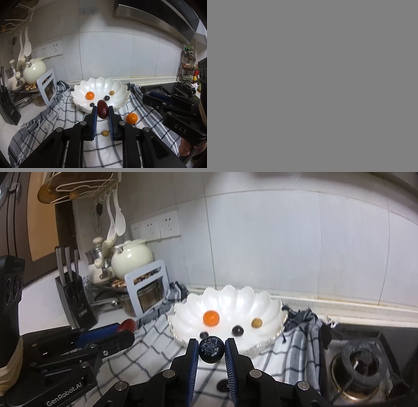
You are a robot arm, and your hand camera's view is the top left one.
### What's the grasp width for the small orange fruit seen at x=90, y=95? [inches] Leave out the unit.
1.9

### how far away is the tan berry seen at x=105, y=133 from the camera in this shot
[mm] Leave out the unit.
235

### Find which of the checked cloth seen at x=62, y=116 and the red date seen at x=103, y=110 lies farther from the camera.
checked cloth

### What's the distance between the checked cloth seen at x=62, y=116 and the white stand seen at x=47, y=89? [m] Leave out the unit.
0.179

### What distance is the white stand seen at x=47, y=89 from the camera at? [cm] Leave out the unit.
35.9

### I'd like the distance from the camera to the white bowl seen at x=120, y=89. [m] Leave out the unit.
0.437

